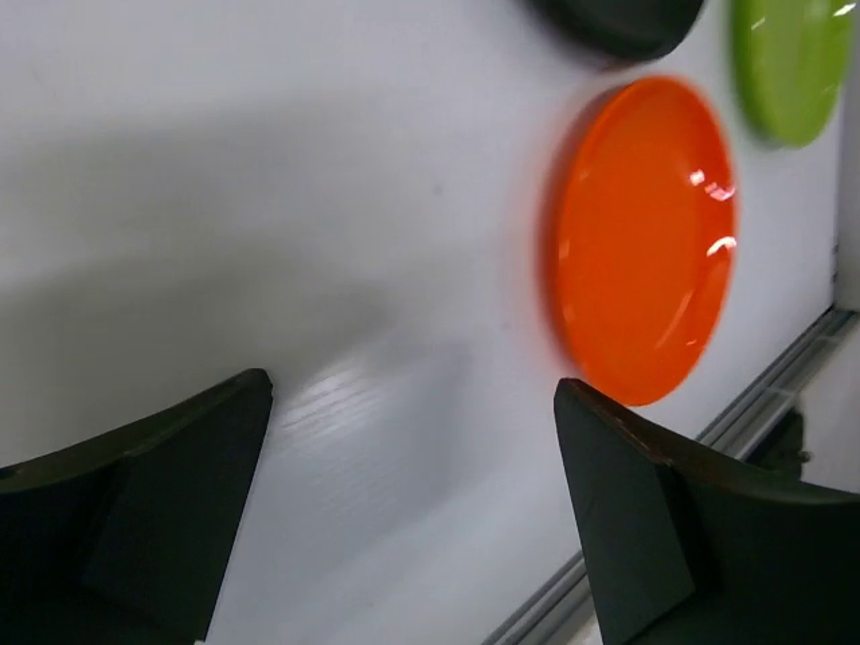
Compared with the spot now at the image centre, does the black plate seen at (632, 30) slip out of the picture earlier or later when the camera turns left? earlier
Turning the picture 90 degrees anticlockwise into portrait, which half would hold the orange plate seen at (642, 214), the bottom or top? top
